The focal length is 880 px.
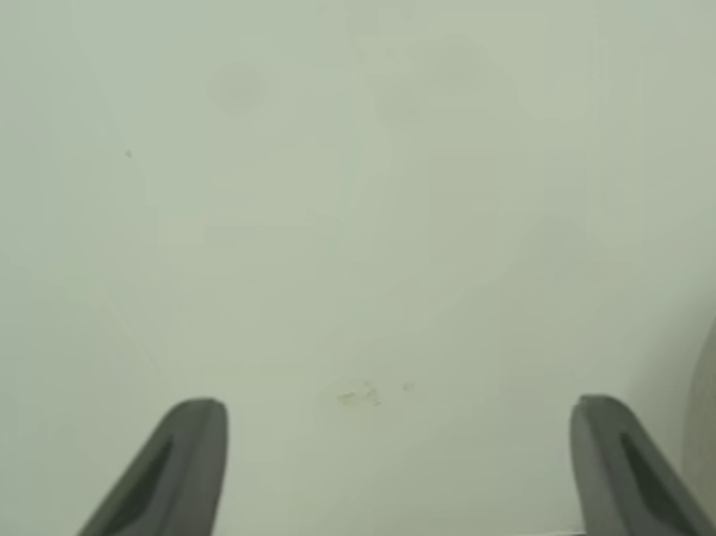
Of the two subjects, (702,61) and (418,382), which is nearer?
(702,61)

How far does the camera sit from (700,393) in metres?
0.507

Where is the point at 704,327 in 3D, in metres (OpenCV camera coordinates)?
(0.245, 0.040, 0.596)

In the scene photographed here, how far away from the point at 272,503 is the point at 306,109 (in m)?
0.340

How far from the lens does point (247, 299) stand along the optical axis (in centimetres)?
65.5

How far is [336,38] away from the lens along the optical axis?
1.854 feet

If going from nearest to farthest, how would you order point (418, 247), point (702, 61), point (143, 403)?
point (702, 61) → point (418, 247) → point (143, 403)

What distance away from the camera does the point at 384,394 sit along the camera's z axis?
0.669 meters

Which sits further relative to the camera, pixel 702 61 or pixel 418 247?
pixel 418 247

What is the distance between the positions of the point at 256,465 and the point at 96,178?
10.20 inches

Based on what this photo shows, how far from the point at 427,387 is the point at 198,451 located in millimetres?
570

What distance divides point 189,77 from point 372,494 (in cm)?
35.4

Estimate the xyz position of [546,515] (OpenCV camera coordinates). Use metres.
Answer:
(0.157, 0.205, 0.693)

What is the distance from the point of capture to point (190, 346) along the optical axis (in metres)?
0.682

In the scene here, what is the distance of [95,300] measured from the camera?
68.0 cm

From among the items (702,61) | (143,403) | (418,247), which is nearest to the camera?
(702,61)

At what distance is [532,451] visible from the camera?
0.667 meters

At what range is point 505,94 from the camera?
1.836ft

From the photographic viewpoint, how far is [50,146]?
24.85 inches

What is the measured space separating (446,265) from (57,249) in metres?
0.287

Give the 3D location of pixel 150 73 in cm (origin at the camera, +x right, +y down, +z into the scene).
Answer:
(-13.3, -12.4, 59.8)

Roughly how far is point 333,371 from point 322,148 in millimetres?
174
